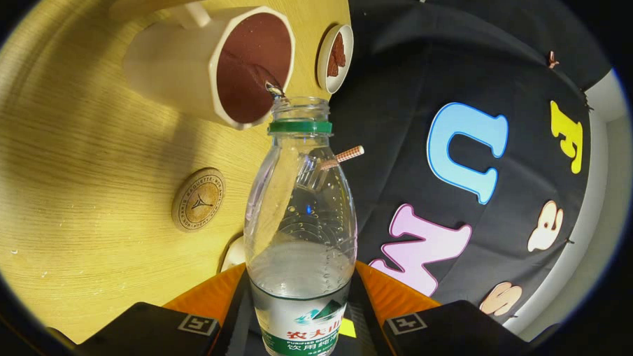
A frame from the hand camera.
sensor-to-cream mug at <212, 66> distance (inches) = 3.4
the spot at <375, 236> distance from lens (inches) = 25.4
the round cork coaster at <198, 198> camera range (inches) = 9.8
